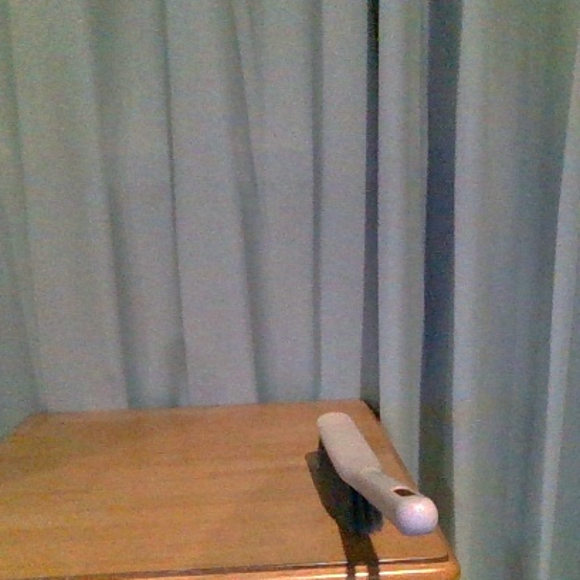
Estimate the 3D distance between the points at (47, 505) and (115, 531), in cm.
14.6
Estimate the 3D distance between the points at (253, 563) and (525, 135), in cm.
64.9
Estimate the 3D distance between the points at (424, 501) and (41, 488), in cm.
49.7
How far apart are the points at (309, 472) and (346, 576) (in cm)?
15.3
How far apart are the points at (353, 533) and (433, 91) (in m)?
0.582
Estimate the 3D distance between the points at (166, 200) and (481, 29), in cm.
49.1
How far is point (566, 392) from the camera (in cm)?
82.5
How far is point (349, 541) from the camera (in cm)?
47.4
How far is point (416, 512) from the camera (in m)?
0.328
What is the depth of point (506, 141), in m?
0.730
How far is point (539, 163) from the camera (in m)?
0.806
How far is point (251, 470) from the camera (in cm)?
66.2
